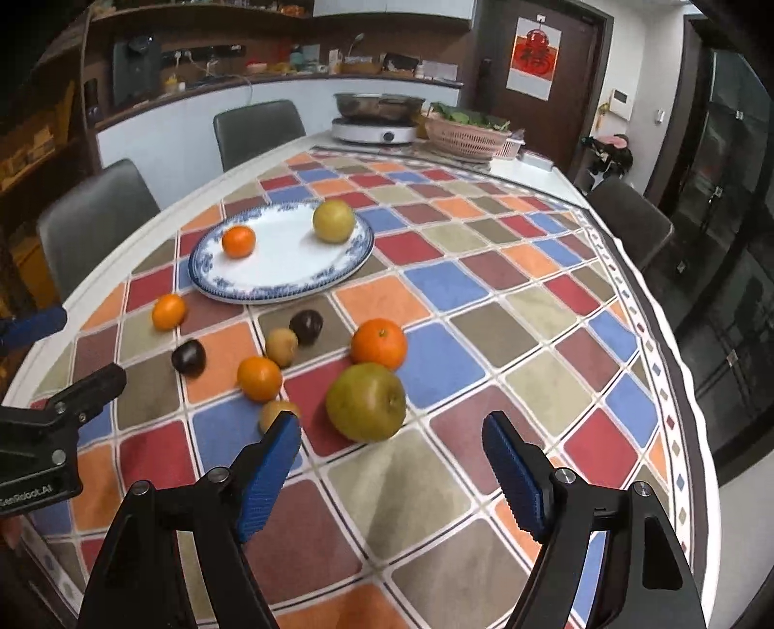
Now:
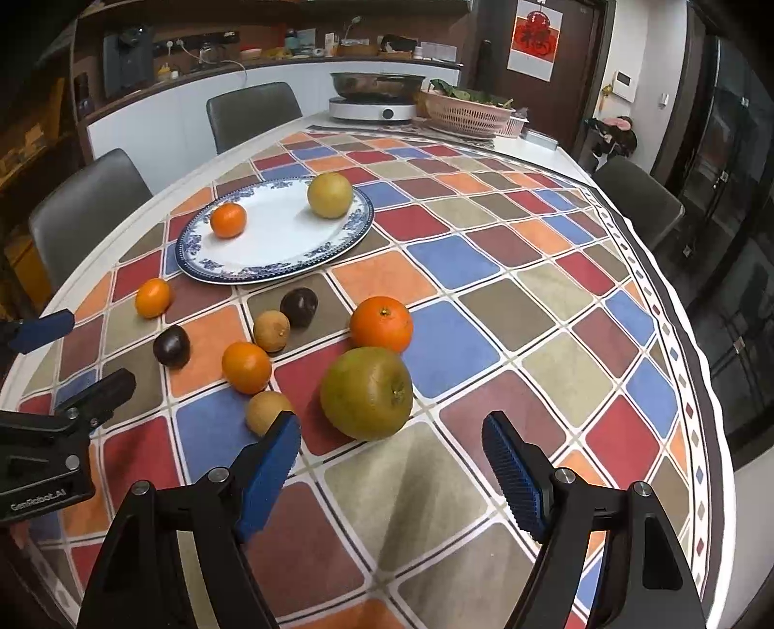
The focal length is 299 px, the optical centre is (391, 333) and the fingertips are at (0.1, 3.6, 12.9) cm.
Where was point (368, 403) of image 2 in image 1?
[367, 412]
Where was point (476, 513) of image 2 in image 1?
[461, 509]
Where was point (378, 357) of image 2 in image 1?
[375, 372]
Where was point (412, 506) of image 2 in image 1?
[404, 502]
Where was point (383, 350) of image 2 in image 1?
[380, 366]
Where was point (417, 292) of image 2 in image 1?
[412, 314]
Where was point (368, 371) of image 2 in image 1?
[368, 384]
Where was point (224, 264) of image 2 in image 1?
[235, 283]
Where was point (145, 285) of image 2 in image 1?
[161, 299]
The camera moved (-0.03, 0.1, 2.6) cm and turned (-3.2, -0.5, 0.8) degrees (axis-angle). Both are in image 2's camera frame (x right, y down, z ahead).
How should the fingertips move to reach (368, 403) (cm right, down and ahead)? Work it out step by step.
Match in image 1: (367, 412)
Lens distortion: small
With the camera's turn undone = (367, 412) rotated by (3.2, 0.5, -0.8) degrees = (371, 395)
Parallax in y = 395 − 403 = -8 px, too small to triangulate
Depth by eye ≈ 13.3 cm
Right of the camera = (x − centre x) × depth / focal length = (368 − 391) × 13.3 / 299 = -1.0 cm
Down from the camera = (y − centre y) × depth / focal length = (403 − 333) × 13.3 / 299 = 3.1 cm
Offset = (right, down, depth) − fingertips = (-1.0, 3.1, 13.3) − (0.1, 3.6, 12.9) = (-1.1, -0.5, 0.4) cm
Would closing now pinch that exact spot? yes
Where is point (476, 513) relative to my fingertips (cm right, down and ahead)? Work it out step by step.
Match in image 1: (461, 509)
Lens distortion: significant, but it mostly cancels in the depth
With the camera's turn undone = (461, 509) rotated by (3.2, 0.5, -0.8) degrees = (464, 487)
Parallax in y = 487 − 513 = -26 px
Pixels from centre = 487 − 333 = 154 px
Depth = (focal length × move down − pixels from centre × move ahead) / parallax = (299 × 0.1 − 154 × 2.6) / (-26) = (29.9 − 400.4) / (-26) = -370.5 / (-26) = 14.2 cm
Right of the camera ≈ 4.8 cm
Down from the camera ≈ 10.1 cm
Offset = (right, down, depth) − fingertips = (4.8, 10.1, 14.2) − (0.1, 3.6, 12.9) = (4.7, 6.5, 1.3) cm
Would closing now pinch that exact spot? no
